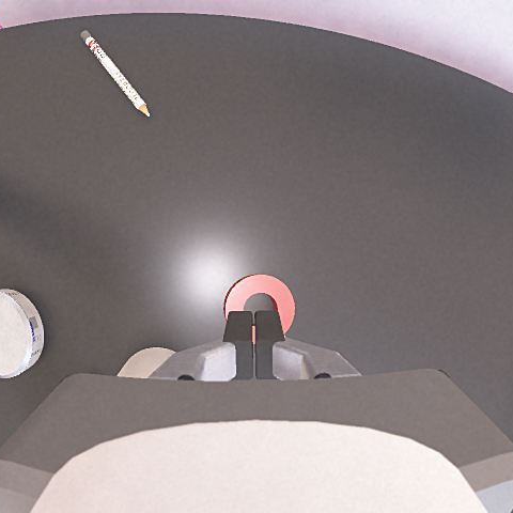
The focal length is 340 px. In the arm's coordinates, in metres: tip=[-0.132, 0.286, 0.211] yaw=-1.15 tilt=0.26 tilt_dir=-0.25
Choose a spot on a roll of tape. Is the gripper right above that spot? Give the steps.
Roll of tape: pixel (261, 285)
Going straight down, the gripper lands at: (222, 295)
Offset right in the image ≈ 0.035 m
Offset up in the image ≈ 0.009 m
Image right, in the arm's axes = (cos(yaw), sin(yaw)) = (cos(-1.15), sin(-1.15)) = (0.408, -0.913)
Image up, in the arm's axes = (-sin(yaw), cos(yaw)) = (0.913, 0.408)
Move = offset right × image right + offset up × image up = 0.035 × (0.408, -0.913) + 0.009 × (0.913, 0.408) = (0.022, -0.028) m
New position = tip + move = (-0.132, 0.286) + (0.022, -0.028) = (-0.110, 0.258) m
Distance to move = √(0.022² + (-0.028)²) = 0.036 m
Lined up (within 0.02 m)? 0.036 ≥ 0.02, so no
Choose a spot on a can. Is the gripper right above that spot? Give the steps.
Can: pixel (3, 332)
Going straight down, the gripper lands at: (222, 295)
Offset right in the image ≈ -0.209 m
Offset up in the image ≈ -0.032 m
Image right, in the arm's axes = (cos(yaw), sin(yaw)) = (cos(-1.15), sin(-1.15)) = (0.408, -0.913)
Image up, in the arm's axes = (-sin(yaw), cos(yaw)) = (0.913, 0.408)
Move = offset right × image right + offset up × image up = -0.209 × (0.408, -0.913) + (-0.032) × (0.913, 0.408) = (-0.114, 0.178) m
New position = tip + move = (-0.132, 0.286) + (-0.114, 0.178) = (-0.246, 0.464) m
Distance to move = √((-0.114)² + 0.178²) = 0.211 m
Lined up (within 0.02 m)? 0.211 ≥ 0.02, so no
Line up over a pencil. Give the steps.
Pencil: pixel (114, 73)
Going straight down, the gripper lands at: (222, 295)
Offset right in the image ≈ -0.114 m
Offset up in the image ≈ 0.228 m
Image right, in the arm's axes = (cos(yaw), sin(yaw)) = (cos(-1.15), sin(-1.15)) = (0.408, -0.913)
Image up, in the arm's axes = (-sin(yaw), cos(yaw)) = (0.913, 0.408)
Move = offset right × image right + offset up × image up = -0.114 × (0.408, -0.913) + 0.228 × (0.913, 0.408) = (0.162, 0.197) m
New position = tip + move = (-0.132, 0.286) + (0.162, 0.197) = (0.030, 0.483) m
Distance to move = √(0.162² + 0.197²) = 0.255 m
Lined up before moving (within 0.02 m)? 0.255 ≥ 0.02, so no
